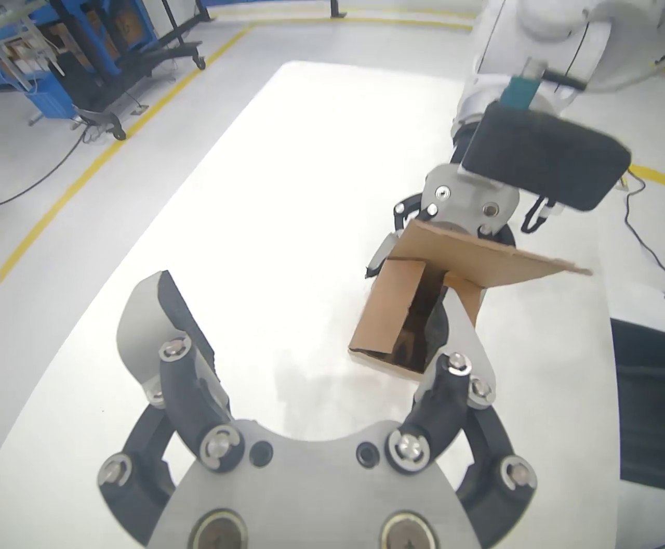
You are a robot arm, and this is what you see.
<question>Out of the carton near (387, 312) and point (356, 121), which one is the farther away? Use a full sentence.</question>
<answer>Between the carton near (387, 312) and point (356, 121), the greater distance from the camera belongs to point (356, 121).</answer>
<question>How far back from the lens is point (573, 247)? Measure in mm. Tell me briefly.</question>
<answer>Point (573, 247) has a depth from the camera of 300 mm.</answer>
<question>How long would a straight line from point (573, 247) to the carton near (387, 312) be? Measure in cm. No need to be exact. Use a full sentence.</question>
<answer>Taking depth into account, point (573, 247) and the carton near (387, 312) are 31 cm apart.</answer>
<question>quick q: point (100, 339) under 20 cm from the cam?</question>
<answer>Nope.</answer>
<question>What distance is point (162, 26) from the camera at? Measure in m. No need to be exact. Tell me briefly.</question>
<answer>The distance from the camera to point (162, 26) is 2.29 m.</answer>
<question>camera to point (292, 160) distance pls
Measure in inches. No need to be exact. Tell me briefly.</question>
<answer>The range from the camera to point (292, 160) is 15 in.</answer>
